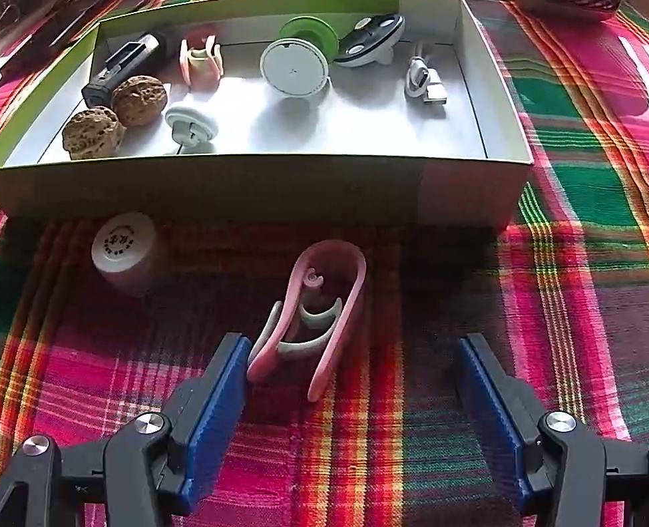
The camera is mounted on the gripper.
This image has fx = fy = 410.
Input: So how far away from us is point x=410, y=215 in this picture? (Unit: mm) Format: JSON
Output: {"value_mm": 144}
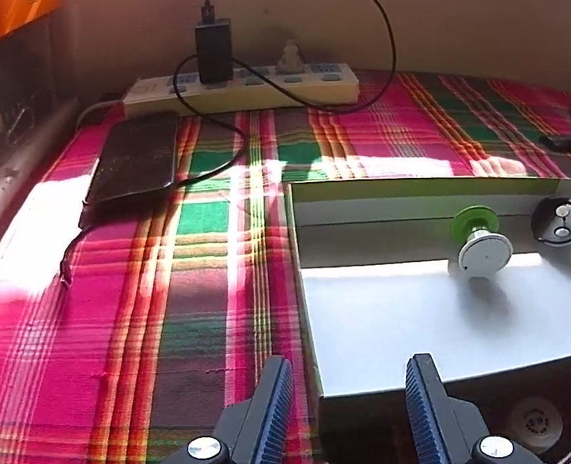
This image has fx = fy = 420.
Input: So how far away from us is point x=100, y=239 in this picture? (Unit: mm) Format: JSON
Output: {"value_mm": 282}
